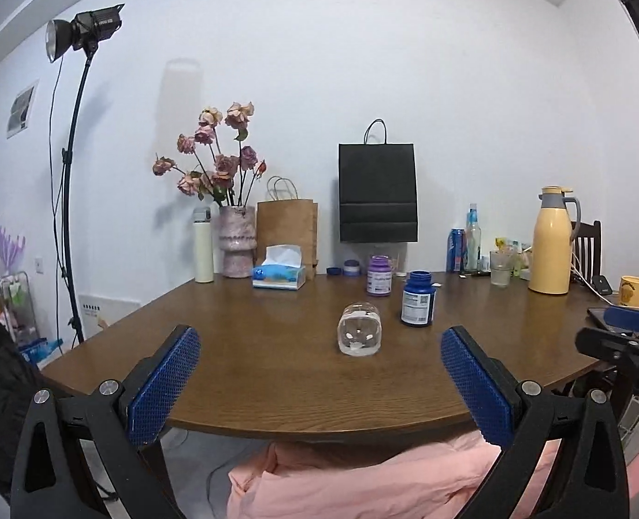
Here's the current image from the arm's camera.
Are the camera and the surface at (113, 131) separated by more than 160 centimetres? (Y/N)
N
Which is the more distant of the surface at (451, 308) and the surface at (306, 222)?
The surface at (306, 222)
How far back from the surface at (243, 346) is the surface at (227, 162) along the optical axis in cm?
34 centimetres
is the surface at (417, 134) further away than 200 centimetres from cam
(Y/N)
N
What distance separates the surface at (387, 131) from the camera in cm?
96 centimetres
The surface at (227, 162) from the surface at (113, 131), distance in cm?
72 centimetres
